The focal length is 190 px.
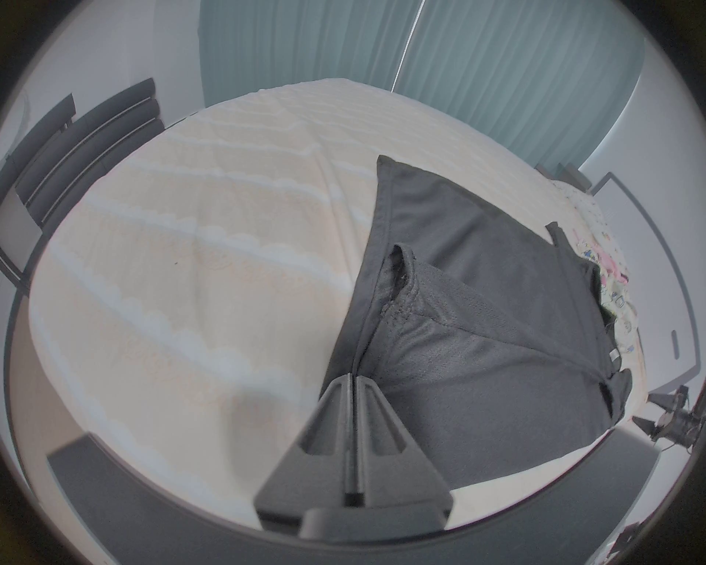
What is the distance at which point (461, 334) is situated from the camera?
12.0 cm

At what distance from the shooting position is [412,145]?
0.291 metres

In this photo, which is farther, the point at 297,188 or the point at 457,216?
the point at 457,216

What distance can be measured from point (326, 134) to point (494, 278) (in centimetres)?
29.4

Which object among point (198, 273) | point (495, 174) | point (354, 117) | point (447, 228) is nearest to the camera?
point (198, 273)

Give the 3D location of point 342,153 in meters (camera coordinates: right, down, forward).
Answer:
(-0.013, -0.167, 0.218)

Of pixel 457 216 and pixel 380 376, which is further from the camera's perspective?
pixel 457 216

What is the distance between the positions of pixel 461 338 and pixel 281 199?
0.593ft

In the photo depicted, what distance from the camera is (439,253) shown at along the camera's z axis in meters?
0.150

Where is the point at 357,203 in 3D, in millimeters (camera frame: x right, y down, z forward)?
(5, -73, 170)

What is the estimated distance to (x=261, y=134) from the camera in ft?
0.721

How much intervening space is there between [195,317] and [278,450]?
0.289ft

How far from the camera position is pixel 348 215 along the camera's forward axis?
154mm

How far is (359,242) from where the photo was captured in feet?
0.473

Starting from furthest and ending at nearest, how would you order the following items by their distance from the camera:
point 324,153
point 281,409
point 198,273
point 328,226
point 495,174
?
point 495,174
point 324,153
point 328,226
point 198,273
point 281,409

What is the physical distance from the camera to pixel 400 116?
1.349 ft

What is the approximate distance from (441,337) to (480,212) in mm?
184

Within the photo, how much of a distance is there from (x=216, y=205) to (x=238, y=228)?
39 mm

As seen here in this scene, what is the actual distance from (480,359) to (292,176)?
0.230 meters

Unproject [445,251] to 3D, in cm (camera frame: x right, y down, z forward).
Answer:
(8.1, -2.7, 15.3)

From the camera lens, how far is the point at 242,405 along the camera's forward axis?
7.9 cm

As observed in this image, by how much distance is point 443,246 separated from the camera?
0.156 metres

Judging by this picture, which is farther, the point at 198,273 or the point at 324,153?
the point at 324,153
